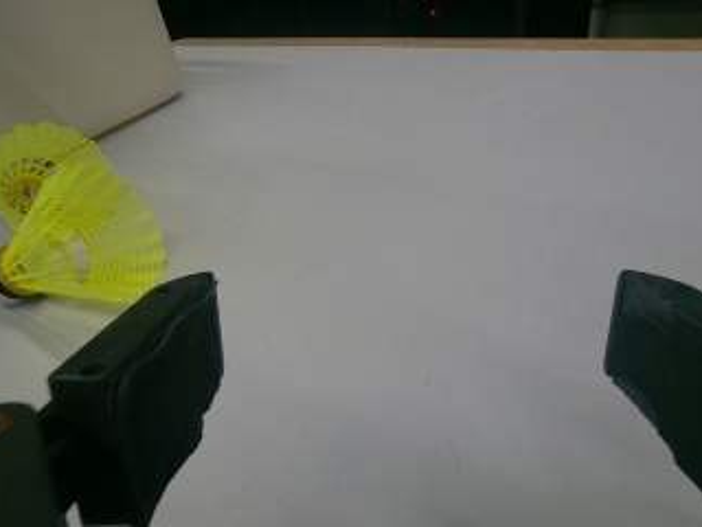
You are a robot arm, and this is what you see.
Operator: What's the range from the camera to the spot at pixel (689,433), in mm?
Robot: 74mm, roughly.
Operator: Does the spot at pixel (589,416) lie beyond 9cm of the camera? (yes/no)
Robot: Yes.
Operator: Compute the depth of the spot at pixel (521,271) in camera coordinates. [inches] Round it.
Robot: Somewhere near 8in.
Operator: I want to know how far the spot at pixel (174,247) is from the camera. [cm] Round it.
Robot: The depth is 25cm.
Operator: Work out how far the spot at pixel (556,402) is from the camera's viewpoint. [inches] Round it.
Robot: The camera is 6in from the spot at pixel (556,402).
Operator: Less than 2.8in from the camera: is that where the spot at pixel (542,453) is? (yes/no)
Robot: No.
